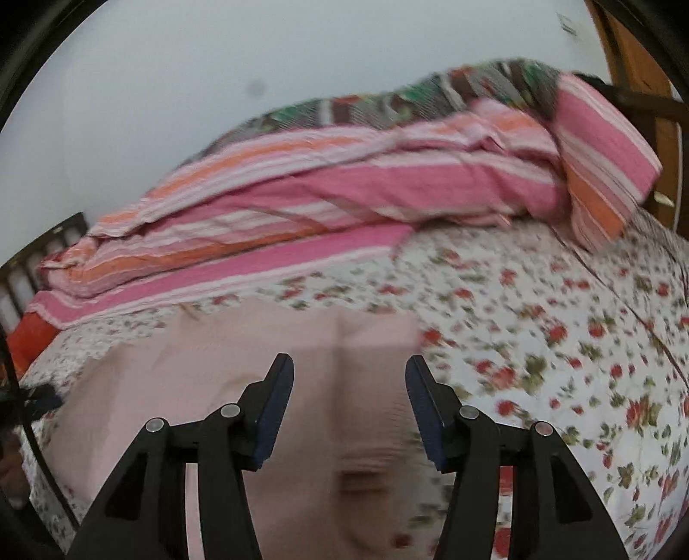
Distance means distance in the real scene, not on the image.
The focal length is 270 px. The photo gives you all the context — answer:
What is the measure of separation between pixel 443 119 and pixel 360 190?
0.797 ft

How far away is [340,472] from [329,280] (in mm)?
252

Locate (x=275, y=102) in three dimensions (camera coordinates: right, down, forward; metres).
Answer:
(-0.191, -0.492, 0.534)

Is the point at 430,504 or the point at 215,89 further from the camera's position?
the point at 215,89

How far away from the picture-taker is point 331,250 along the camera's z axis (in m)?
0.389

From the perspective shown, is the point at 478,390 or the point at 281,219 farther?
the point at 281,219

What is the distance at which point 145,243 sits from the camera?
0.427 m

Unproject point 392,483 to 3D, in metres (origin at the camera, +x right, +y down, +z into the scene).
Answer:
(0.022, 0.099, 0.112)

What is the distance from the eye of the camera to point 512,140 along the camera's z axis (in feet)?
1.031

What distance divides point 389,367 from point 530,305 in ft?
0.506

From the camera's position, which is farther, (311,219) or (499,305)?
(311,219)

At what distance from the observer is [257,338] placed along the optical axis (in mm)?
245

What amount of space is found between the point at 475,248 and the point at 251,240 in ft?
1.166

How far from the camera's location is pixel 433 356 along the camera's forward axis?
0.190 m

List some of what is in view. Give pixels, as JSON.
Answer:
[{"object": "white wall", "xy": [215, 65]}]

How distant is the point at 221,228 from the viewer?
16.15 inches

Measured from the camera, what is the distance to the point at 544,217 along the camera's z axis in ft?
1.203

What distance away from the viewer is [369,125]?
0.445m
